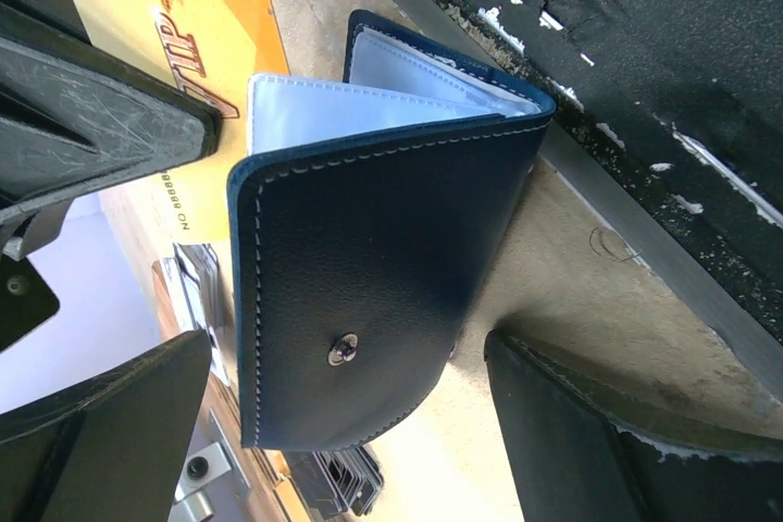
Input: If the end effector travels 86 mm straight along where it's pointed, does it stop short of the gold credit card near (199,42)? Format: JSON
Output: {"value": false}
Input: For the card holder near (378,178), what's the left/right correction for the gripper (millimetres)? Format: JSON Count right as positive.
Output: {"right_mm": 9}
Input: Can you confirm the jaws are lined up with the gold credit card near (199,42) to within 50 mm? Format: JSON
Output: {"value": false}
